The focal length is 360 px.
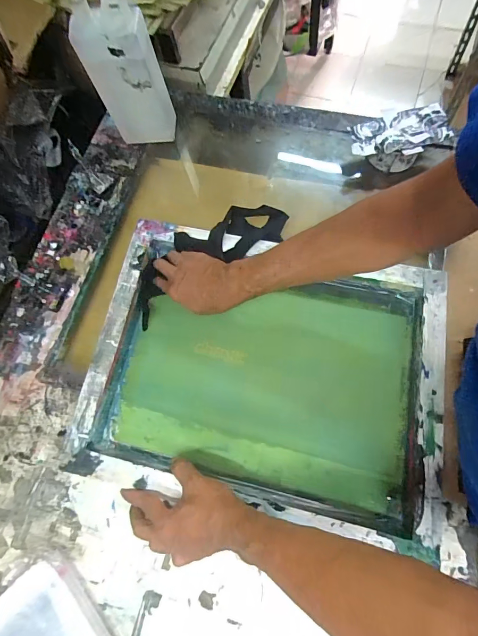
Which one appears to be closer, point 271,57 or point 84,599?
point 84,599

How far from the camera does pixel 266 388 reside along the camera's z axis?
50.2 centimetres

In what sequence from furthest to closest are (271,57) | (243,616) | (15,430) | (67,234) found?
1. (271,57)
2. (67,234)
3. (15,430)
4. (243,616)

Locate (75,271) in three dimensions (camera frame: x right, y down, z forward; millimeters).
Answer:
(-260, -75, 583)

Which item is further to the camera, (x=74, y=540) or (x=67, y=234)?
(x=67, y=234)

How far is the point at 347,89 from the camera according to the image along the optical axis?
1.62m

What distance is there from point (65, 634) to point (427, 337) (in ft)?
1.83

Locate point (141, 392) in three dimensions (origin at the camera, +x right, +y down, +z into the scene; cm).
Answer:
(-13.6, 10.4, 51.9)

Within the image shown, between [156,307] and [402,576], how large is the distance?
1.390 ft

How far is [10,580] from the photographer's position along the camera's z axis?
43.6 cm

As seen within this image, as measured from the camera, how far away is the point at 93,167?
629 millimetres

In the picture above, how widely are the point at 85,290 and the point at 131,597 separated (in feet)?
1.37

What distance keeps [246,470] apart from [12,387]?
1.169 ft

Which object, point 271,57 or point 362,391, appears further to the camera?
point 271,57

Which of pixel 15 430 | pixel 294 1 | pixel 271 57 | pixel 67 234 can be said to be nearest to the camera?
pixel 15 430

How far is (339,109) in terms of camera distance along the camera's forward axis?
1.69 metres

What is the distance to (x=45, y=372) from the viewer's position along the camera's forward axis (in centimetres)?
54.3

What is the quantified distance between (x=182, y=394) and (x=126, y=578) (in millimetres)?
225

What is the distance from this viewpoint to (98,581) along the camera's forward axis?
0.46 m

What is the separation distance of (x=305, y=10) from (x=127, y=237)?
1.36m

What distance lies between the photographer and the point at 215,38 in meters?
0.74

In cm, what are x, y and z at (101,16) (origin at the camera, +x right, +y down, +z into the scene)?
(-17.5, -38.6, 45.0)

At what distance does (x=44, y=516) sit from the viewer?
0.49m
